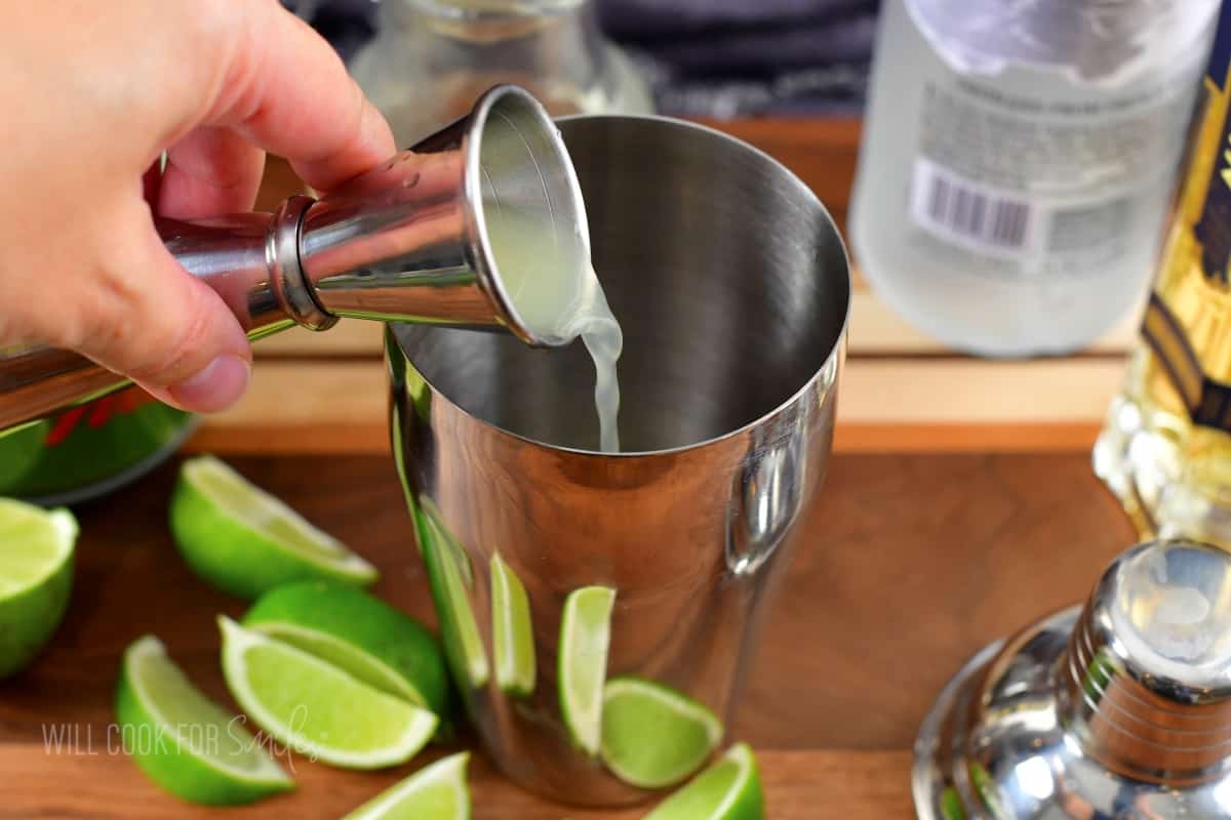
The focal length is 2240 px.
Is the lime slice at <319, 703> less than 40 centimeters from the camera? no
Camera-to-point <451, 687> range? around 49.8 centimeters
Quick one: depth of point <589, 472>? around 40.2 centimeters
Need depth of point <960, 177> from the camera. around 54.8 centimeters
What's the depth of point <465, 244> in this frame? around 38.0 centimeters
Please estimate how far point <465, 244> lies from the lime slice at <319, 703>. around 14.6 centimeters
